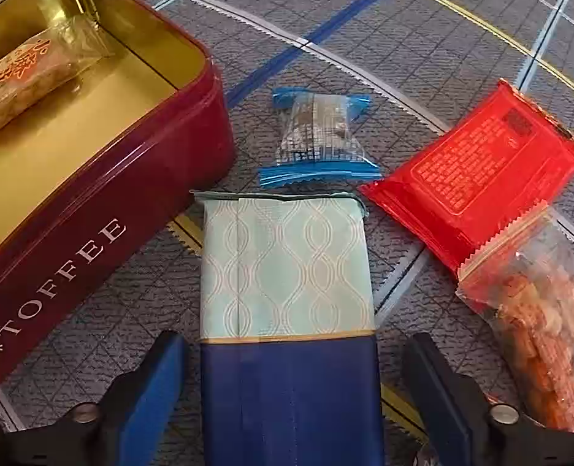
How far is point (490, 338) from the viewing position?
12.1 cm

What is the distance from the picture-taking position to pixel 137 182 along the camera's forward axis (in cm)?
11.0

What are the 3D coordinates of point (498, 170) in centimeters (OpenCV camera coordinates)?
(8.5, -2.6, 13.3)

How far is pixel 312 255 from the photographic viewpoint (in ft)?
0.380

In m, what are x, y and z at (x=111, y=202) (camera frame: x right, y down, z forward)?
(-0.054, -0.009, 0.107)

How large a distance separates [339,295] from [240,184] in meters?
0.062

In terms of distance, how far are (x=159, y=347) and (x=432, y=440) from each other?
0.261 ft

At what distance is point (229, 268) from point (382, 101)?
10.5cm

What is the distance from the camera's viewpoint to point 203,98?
0.108 meters

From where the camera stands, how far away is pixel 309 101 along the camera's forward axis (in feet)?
0.449

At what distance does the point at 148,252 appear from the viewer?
136 mm

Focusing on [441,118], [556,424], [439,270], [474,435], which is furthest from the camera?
[441,118]

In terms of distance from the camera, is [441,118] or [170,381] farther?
[441,118]

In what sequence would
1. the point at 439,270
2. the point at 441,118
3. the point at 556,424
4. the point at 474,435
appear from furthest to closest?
the point at 441,118
the point at 439,270
the point at 556,424
the point at 474,435

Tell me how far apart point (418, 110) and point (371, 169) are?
55 millimetres

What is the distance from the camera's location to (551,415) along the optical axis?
9.2 cm

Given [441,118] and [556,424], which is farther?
[441,118]

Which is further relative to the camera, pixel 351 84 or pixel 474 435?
pixel 351 84

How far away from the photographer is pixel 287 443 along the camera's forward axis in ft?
0.310

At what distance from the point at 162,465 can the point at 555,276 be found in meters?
0.151

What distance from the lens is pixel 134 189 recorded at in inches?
4.39

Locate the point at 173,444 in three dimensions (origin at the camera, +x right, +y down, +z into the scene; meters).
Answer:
(-0.038, 0.071, 0.108)

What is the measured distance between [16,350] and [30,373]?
0.012 m
